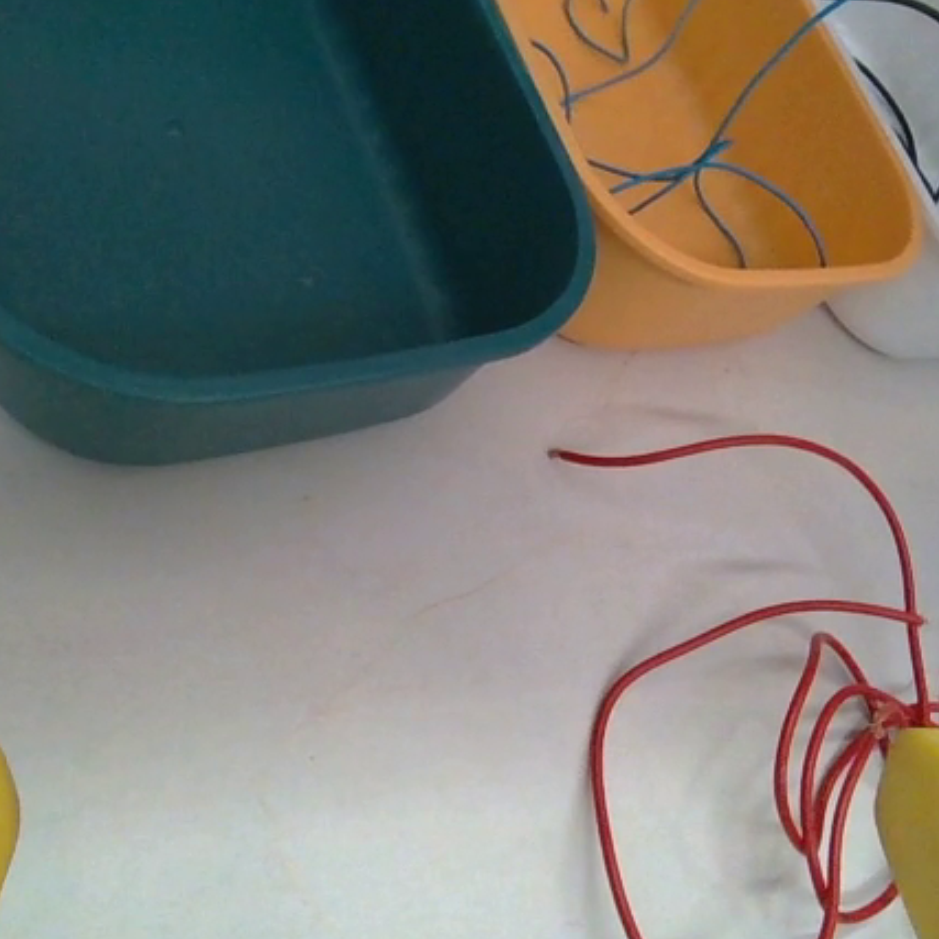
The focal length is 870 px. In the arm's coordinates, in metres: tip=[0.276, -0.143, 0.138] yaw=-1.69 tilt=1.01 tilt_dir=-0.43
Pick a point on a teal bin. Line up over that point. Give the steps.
Teal bin: pixel (236, 188)
Where the gripper would land: (204, 851)
Error right in the picture ≈ -0.013 m, after correcting for the viewing angle (in raw pixels, the point is right of the landing spot)
Error up in the picture ≈ 0.188 m
Picture right, in the arm's axes = (cos(yaw), sin(yaw)) = (cos(-1.69), sin(-1.69)) = (-0.119, -0.993)
Picture up, in the arm's axes = (-sin(yaw), cos(yaw)) = (0.993, -0.119)
Move = error right * picture right + error up * picture up = -0.013 * (-0.119, -0.993) + 0.188 * (0.993, -0.119) = (0.188, -0.009) m
New position = tip + move = (0.276, -0.143) + (0.188, -0.009) = (0.464, -0.152) m
Distance to move = sqrt(0.188^2 + (-0.009)^2) = 0.188 m
Lined up before moving (within 0.02 m)? 0.188 >= 0.02, so no
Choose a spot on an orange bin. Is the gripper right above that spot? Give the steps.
Orange bin: pixel (671, 286)
Where the gripper would land: (204, 851)
Error right in the picture ≈ 0.108 m
Error up in the picture ≈ 0.151 m
Picture right, in the arm's axes = (cos(yaw), sin(yaw)) = (cos(-1.69), sin(-1.69)) = (-0.119, -0.993)
Picture up, in the arm's axes = (-sin(yaw), cos(yaw)) = (0.993, -0.119)
Move = error right * picture right + error up * picture up = 0.108 * (-0.119, -0.993) + 0.151 * (0.993, -0.119) = (0.137, -0.125) m
New position = tip + move = (0.276, -0.143) + (0.137, -0.125) = (0.413, -0.268) m
Distance to move = sqrt(0.137^2 + (-0.125)^2) = 0.185 m
Lined up (within 0.02 m)? 0.185 >= 0.02, so no
